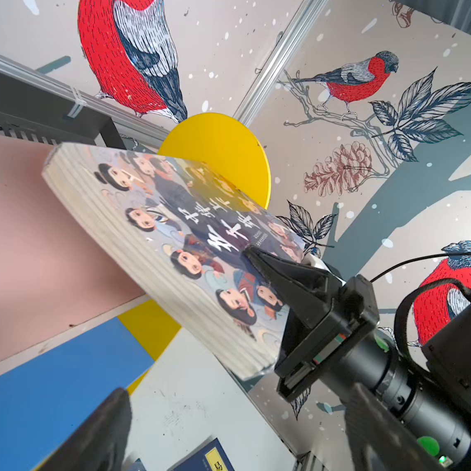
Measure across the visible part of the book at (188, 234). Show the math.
True size ≈ 16.9 cm
Edge pixels: (91, 146), (285, 322)
Size in the image = √((285 − 91)² + (322 − 146)²) = 262 px
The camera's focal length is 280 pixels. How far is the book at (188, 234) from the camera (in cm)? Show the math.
Distance from the camera = focal length × true size / size in the image = 280 × 16.9 / 262 = 18.1 cm
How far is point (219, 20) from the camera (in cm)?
58.2
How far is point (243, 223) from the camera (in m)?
0.278
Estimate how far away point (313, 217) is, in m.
0.728
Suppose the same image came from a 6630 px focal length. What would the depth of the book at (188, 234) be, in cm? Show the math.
Distance from the camera = focal length × true size / size in the image = 6630 × 16.9 / 262 = 427.7 cm
